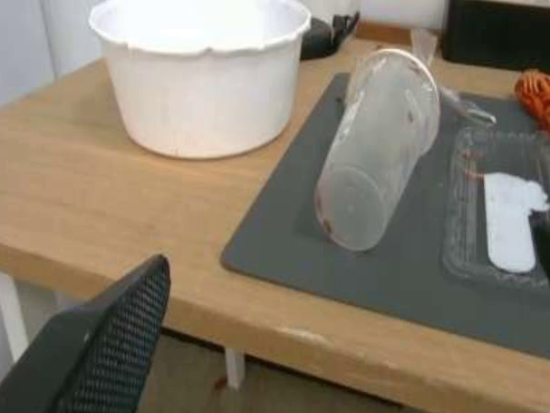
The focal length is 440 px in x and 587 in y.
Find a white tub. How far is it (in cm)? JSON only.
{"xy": [202, 57], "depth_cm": 37.8}
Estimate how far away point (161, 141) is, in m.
0.429
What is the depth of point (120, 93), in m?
0.430
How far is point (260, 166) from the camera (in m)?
0.437
